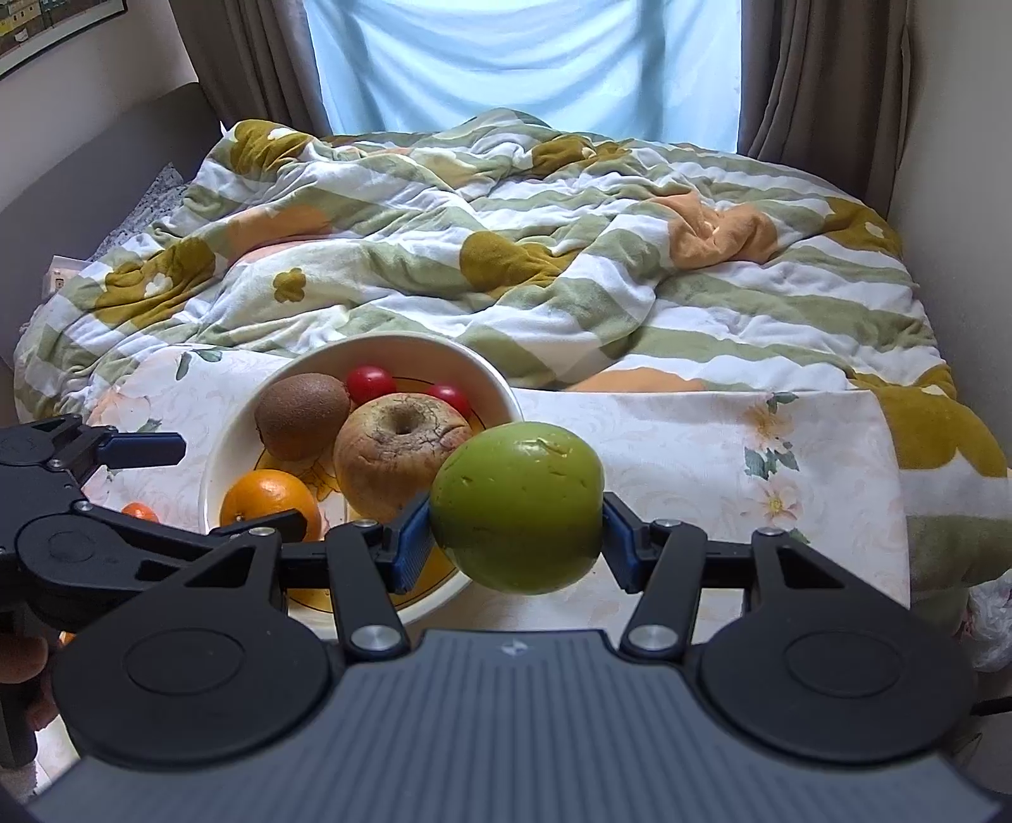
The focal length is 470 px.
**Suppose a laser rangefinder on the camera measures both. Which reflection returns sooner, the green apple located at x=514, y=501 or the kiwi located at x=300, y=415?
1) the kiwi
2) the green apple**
2

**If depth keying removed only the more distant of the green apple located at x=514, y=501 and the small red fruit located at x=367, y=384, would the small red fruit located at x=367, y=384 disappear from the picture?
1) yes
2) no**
1

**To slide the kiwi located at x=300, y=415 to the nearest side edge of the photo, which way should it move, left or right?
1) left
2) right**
1

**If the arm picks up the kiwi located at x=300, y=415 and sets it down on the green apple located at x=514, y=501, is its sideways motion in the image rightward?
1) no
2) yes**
2

